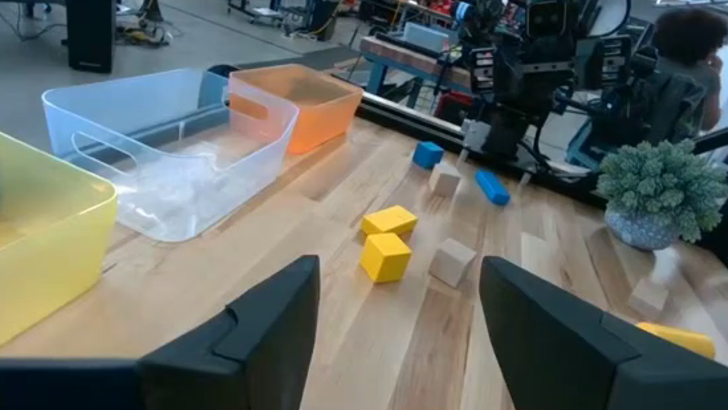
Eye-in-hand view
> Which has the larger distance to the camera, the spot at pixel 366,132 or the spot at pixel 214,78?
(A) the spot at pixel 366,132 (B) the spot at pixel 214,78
(A)
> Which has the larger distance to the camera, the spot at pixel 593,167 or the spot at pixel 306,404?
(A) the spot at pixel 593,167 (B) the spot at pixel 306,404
(A)
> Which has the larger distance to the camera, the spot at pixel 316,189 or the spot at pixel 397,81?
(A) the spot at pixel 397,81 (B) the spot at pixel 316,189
(A)
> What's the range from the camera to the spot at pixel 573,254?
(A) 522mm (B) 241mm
(A)
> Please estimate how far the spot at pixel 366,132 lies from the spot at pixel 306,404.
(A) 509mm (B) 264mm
(A)
